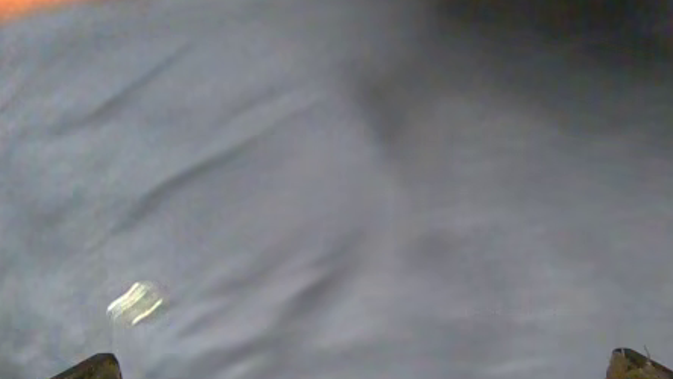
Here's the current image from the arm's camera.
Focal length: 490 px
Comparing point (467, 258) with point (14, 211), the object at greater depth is point (14, 211).
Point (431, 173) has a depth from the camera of 216 mm.
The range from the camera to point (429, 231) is 217 mm.
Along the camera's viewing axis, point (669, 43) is 191 mm out.
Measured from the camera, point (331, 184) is 227 mm away.
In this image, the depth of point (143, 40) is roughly 247 mm.
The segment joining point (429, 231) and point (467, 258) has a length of 20 mm.
